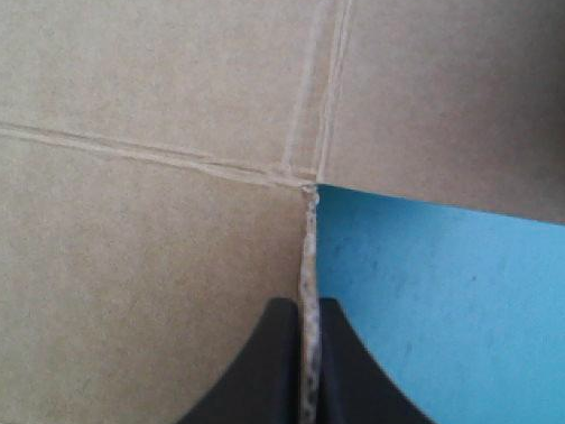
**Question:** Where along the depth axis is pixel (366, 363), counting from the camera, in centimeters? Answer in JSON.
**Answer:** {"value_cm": 9.2}

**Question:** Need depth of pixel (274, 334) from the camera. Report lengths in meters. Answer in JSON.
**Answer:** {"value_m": 0.101}

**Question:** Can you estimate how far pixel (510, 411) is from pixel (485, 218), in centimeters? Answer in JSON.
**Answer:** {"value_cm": 8.9}

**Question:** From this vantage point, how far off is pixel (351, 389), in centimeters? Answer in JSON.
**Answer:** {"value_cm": 8.4}

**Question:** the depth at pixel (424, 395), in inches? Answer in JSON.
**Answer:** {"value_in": 10.1}

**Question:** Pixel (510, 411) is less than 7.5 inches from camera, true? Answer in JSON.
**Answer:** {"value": false}

